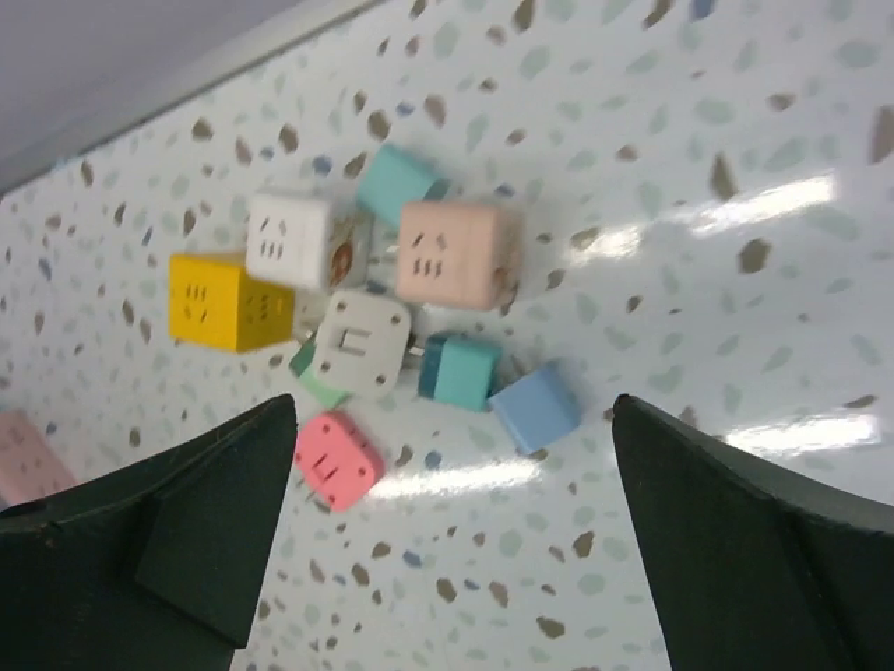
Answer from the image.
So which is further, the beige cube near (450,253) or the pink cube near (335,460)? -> The pink cube.
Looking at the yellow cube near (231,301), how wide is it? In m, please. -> 0.082m.
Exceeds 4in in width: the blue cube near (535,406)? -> No.
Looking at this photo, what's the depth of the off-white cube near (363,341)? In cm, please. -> 35.3cm.
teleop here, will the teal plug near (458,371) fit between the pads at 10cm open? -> Yes.
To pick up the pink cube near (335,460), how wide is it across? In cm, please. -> 6.6cm.
